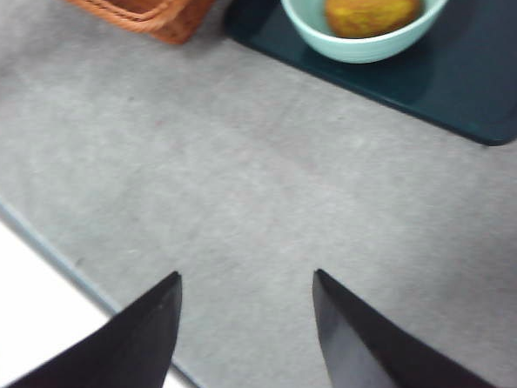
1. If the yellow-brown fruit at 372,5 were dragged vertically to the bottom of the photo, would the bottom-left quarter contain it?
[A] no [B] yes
[A] no
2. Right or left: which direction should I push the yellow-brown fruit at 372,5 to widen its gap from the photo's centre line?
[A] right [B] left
[A] right
